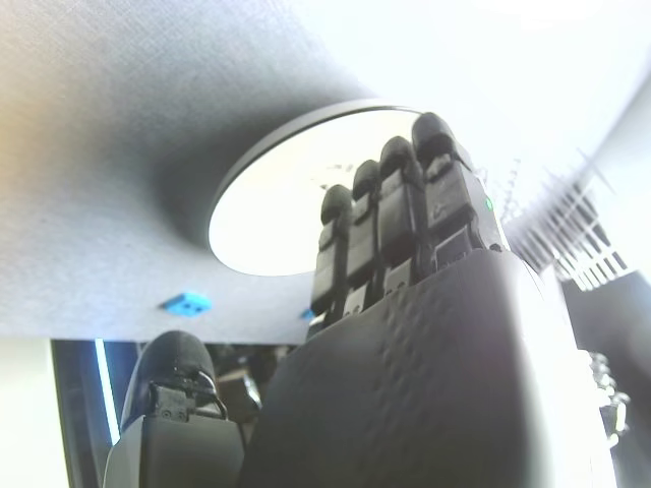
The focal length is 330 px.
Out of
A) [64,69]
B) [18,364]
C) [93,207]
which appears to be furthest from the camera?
[18,364]

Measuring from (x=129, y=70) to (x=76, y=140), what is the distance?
44 millimetres

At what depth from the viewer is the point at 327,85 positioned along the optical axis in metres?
0.184

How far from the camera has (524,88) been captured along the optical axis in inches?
10.60

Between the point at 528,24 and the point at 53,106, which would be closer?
the point at 53,106

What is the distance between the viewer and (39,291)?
227 mm

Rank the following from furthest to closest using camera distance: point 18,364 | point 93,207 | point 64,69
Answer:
point 18,364, point 93,207, point 64,69

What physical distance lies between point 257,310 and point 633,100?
0.508 metres

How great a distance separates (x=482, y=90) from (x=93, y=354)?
0.626m

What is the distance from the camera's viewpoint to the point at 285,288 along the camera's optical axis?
41.3 centimetres

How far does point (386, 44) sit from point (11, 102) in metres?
0.170

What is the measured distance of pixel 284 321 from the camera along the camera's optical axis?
0.527 metres

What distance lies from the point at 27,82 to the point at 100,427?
51.7 cm

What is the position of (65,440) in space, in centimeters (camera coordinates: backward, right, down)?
(-42.8, -37.1, 23.7)

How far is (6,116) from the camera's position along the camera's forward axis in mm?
132

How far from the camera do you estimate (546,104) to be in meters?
0.303

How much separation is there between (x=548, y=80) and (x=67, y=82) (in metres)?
0.322

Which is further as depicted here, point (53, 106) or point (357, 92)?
point (357, 92)

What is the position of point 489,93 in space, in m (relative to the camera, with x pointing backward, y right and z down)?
(-0.253, 0.107, -0.127)

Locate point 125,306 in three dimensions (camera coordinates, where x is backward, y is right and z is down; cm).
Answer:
(-29.0, -19.4, 4.1)

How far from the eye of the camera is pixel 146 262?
0.825ft

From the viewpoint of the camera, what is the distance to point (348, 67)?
181 mm
